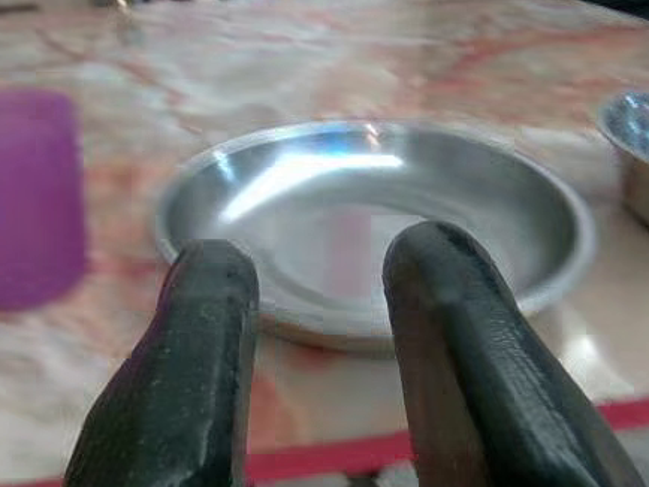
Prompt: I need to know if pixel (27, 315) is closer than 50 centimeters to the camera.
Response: yes

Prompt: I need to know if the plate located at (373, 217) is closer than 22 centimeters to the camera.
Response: no

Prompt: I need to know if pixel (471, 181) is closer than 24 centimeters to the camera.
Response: no

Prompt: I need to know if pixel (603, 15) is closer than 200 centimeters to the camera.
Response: yes

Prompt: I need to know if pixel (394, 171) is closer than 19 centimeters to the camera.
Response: no

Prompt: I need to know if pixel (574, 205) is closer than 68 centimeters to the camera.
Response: yes

